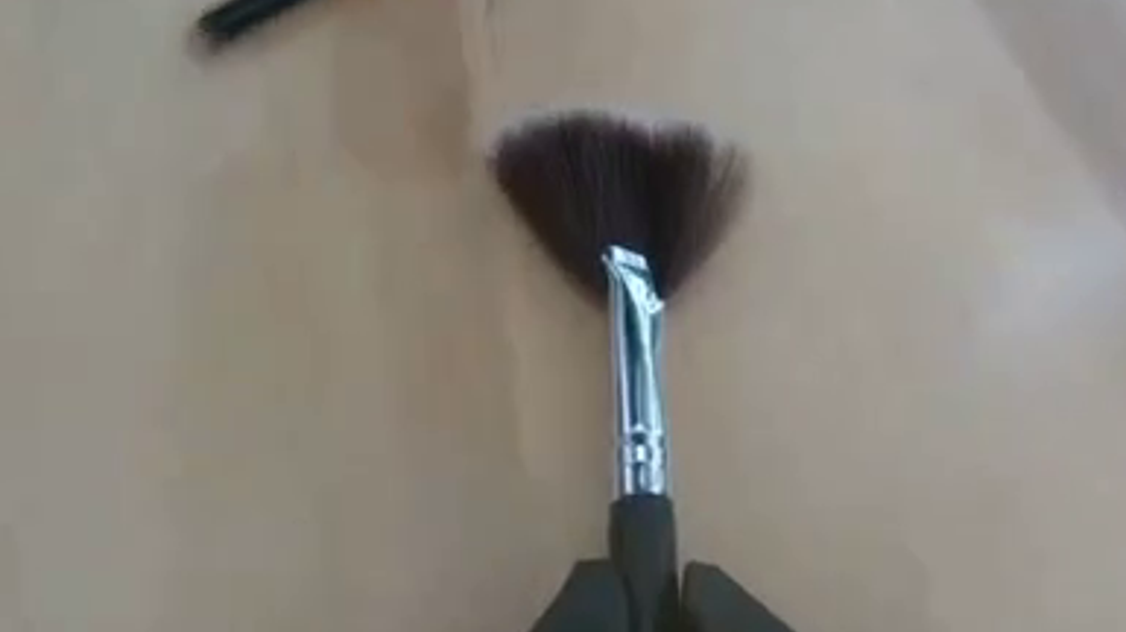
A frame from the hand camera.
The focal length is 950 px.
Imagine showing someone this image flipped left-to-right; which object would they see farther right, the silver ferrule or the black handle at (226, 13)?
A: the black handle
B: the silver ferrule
A
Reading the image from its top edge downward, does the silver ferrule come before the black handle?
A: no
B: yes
A
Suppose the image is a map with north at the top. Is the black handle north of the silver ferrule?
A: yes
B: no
A
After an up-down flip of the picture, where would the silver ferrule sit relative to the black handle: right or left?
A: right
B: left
A
